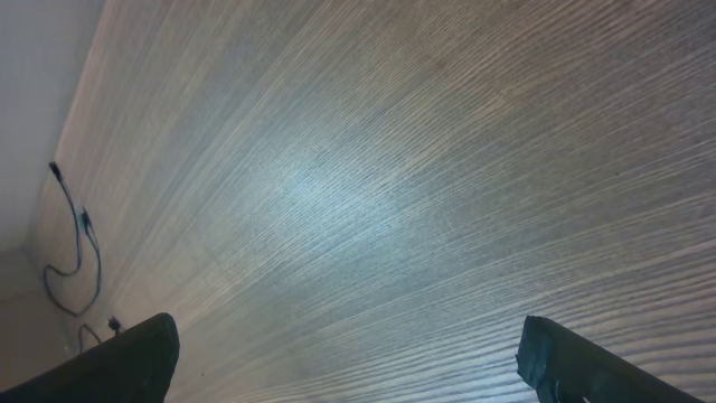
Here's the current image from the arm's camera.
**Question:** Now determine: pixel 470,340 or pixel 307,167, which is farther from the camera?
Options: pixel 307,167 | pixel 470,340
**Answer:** pixel 307,167

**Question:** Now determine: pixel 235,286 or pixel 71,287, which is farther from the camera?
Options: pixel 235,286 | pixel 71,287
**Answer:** pixel 71,287

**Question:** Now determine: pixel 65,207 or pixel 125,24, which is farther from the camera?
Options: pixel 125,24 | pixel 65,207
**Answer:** pixel 65,207

